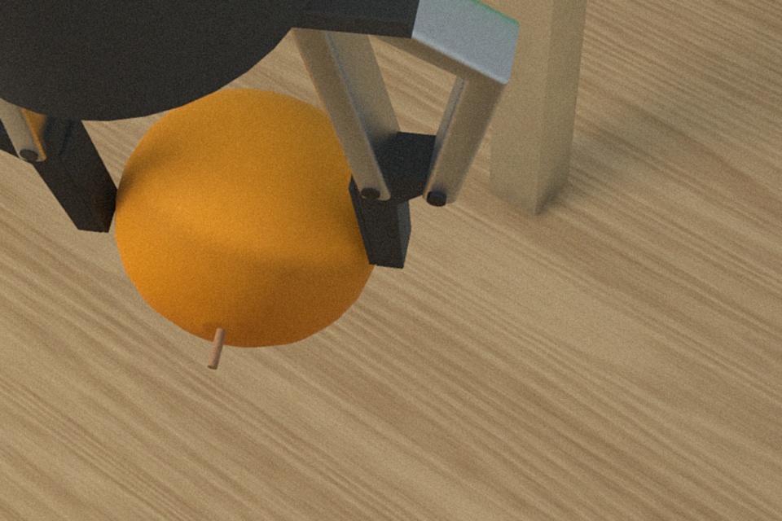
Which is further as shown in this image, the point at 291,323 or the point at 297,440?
the point at 297,440

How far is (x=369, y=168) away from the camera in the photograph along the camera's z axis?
1.201ft

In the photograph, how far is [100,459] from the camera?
1.56m

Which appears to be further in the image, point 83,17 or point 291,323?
point 291,323

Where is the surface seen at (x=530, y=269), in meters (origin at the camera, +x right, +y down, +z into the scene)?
(0.143, 0.009, 1.710)

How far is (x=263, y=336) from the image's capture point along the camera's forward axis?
420 mm

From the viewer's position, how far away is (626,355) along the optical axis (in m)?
1.64

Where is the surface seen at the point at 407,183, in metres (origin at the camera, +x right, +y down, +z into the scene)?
(0.004, -0.017, 0.375)

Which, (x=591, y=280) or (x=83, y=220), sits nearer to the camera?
(x=83, y=220)

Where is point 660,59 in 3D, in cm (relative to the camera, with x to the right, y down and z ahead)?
(30.7, -22.9, 190.9)

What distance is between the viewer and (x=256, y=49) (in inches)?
11.97

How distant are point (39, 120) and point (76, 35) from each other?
10.7 cm

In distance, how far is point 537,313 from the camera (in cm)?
167.3

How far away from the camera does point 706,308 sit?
65.94 inches

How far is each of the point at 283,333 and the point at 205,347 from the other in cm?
124.2

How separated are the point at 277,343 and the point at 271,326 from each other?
0.01 m

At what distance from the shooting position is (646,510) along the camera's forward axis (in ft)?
5.00

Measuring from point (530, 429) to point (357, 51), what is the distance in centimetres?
126.5

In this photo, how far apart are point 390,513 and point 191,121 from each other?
1147 mm

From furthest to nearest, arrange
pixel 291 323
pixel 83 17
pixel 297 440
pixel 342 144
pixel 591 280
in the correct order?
pixel 591 280, pixel 297 440, pixel 291 323, pixel 342 144, pixel 83 17

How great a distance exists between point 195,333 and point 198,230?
0.04 meters

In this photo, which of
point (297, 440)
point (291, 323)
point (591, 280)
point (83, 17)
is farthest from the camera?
point (591, 280)

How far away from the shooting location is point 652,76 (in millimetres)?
1892
